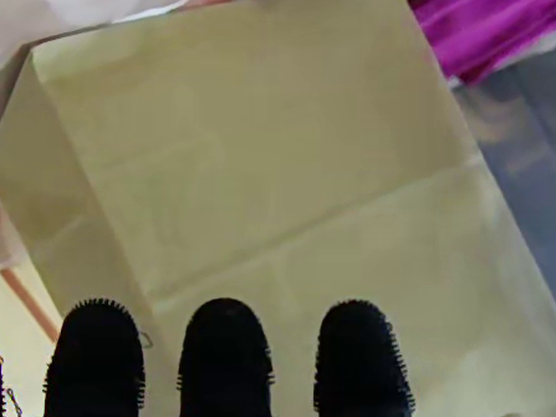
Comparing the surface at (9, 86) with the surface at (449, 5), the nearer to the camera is the surface at (9, 86).
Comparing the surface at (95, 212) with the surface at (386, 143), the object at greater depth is the surface at (386, 143).
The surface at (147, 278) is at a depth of 9.7 inches.
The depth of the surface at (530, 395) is 13.5 inches.
